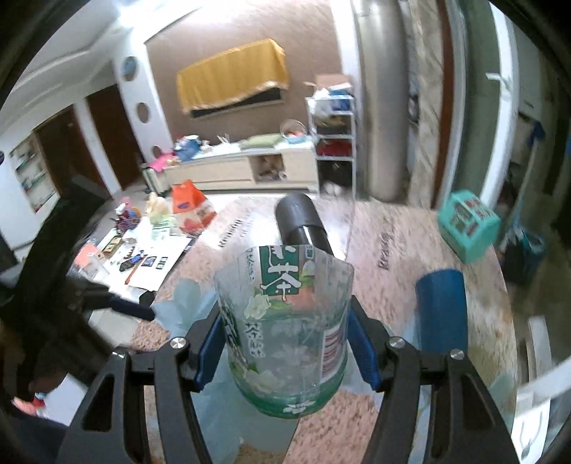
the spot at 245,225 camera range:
0.45 m
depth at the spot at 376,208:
0.42 m
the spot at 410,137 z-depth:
1.39 m
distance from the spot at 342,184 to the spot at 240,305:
1.84 m
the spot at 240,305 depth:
0.08 m
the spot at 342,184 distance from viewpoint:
1.77 m
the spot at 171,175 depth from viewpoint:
2.25 m
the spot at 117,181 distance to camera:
2.90 m
